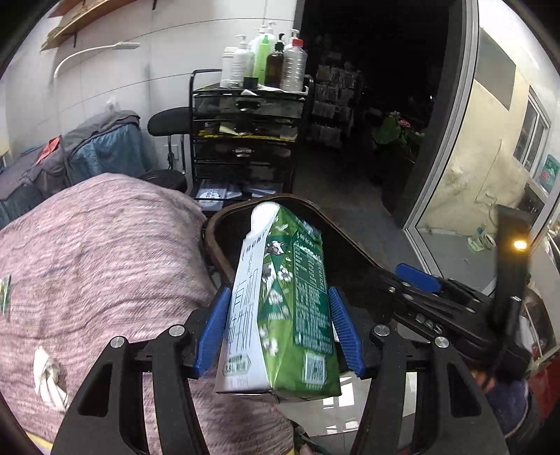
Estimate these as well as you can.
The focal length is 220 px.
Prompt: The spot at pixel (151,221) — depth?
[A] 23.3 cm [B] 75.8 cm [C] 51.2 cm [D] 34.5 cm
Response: [A] 23.3 cm

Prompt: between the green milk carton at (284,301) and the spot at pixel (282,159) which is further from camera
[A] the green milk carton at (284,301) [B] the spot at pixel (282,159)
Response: [B] the spot at pixel (282,159)

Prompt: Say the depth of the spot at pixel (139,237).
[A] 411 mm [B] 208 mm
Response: [B] 208 mm

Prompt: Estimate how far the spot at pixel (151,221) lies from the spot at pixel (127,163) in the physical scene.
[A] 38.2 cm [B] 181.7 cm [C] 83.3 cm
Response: [C] 83.3 cm

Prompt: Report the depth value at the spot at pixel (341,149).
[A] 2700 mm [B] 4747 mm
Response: [A] 2700 mm

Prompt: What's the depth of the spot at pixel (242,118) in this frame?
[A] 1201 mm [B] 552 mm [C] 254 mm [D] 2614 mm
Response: [B] 552 mm

